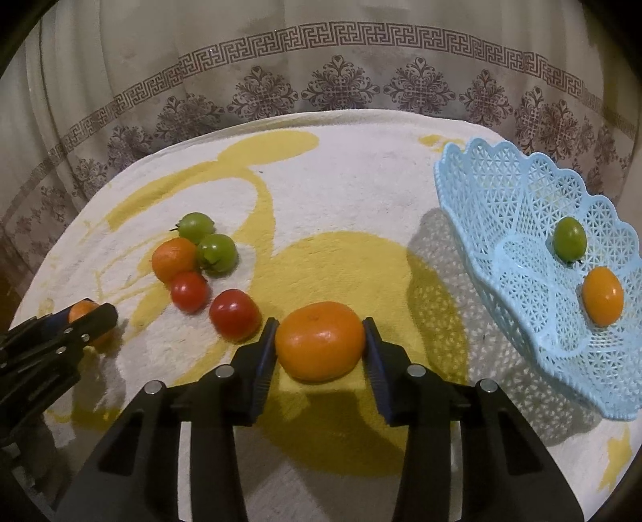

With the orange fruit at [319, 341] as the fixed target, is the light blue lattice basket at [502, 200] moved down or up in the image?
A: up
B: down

B: down

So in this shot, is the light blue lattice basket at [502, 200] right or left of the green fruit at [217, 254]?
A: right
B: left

A: right

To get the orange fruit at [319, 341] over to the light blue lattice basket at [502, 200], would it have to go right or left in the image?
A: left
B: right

B: right

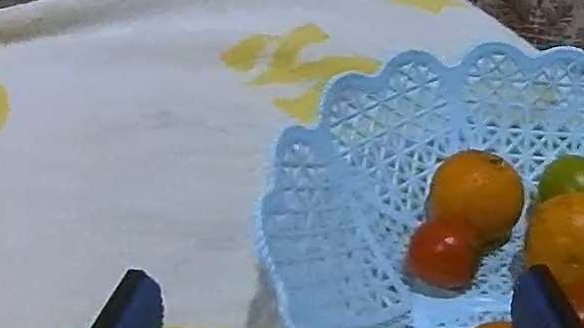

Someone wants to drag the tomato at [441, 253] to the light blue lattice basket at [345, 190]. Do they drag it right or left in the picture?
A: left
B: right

A: left

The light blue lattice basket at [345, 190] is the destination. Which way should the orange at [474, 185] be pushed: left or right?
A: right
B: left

B: left

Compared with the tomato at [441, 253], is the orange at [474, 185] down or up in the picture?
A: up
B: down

A: up

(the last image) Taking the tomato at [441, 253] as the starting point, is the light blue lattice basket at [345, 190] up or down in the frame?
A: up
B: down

A: up

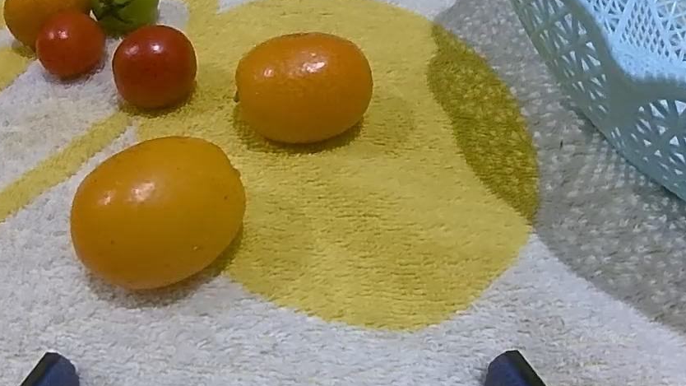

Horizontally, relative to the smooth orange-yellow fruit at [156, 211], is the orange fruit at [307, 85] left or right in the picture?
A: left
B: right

B: right

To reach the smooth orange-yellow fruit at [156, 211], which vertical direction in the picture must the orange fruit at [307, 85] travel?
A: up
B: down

B: down

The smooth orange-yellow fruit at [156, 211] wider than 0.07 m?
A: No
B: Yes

A: No

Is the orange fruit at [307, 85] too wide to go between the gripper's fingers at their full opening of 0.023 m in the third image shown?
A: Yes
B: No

A: Yes

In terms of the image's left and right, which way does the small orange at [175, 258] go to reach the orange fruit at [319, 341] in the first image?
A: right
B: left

A: right

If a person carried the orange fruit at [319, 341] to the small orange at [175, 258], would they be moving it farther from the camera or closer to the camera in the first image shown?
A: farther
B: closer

A: farther

